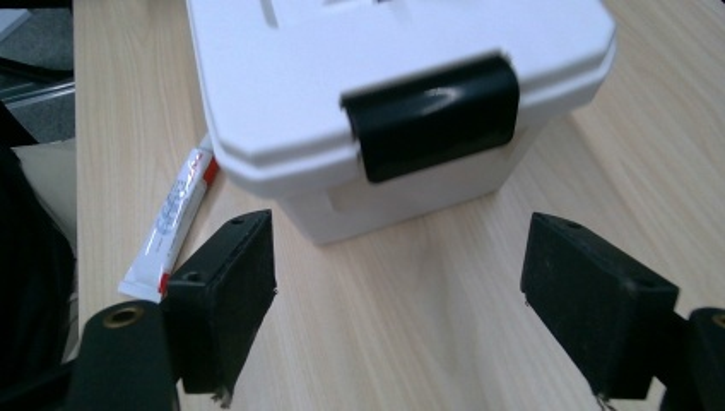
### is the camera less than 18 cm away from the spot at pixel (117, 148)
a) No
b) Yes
a

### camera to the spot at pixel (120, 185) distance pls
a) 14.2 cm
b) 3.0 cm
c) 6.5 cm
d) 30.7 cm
d

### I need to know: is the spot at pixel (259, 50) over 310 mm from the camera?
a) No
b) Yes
a

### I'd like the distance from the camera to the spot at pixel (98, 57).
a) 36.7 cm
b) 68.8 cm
a

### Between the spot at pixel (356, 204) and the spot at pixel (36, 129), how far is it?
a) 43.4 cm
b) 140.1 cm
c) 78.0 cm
b

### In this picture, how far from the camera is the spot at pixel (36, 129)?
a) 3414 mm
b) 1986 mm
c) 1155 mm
c

